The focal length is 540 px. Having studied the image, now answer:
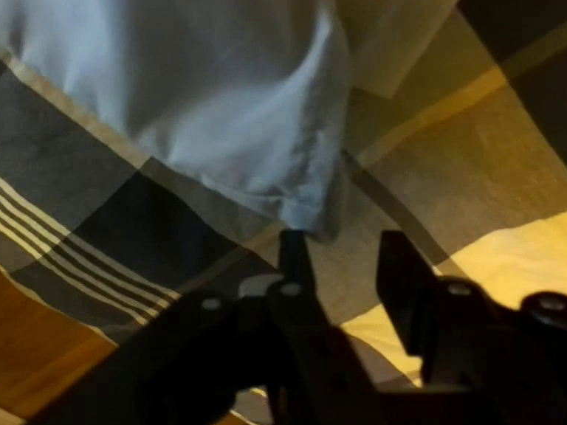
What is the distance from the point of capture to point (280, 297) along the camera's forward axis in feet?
0.411

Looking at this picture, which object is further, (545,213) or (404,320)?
(545,213)

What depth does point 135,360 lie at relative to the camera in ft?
0.326

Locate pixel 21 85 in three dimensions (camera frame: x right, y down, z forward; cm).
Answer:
(-12.4, -6.0, 24.8)

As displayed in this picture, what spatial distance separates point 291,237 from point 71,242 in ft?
0.665

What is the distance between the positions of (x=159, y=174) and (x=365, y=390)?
8.41 inches

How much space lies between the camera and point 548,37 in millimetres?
233

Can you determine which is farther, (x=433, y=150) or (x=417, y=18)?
(x=433, y=150)

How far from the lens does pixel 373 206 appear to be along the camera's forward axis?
297 mm

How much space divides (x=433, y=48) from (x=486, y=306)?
0.485 ft

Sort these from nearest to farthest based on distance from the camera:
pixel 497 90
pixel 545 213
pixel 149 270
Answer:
1. pixel 497 90
2. pixel 545 213
3. pixel 149 270

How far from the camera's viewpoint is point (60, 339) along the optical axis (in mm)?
1535

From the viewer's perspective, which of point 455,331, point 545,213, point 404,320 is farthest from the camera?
point 545,213

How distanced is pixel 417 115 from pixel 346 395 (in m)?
0.196

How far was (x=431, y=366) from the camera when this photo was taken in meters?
0.135

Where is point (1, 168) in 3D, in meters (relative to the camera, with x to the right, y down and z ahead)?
(-0.152, -0.024, 0.281)

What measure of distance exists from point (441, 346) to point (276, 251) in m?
0.194

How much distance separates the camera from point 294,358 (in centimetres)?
9.5

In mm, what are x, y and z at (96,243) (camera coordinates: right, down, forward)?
(-112, 19, 316)

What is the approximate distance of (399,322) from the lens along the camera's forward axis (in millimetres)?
159

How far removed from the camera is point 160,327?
110 millimetres

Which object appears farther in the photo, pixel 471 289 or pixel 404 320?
pixel 404 320

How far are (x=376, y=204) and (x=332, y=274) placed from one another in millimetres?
57
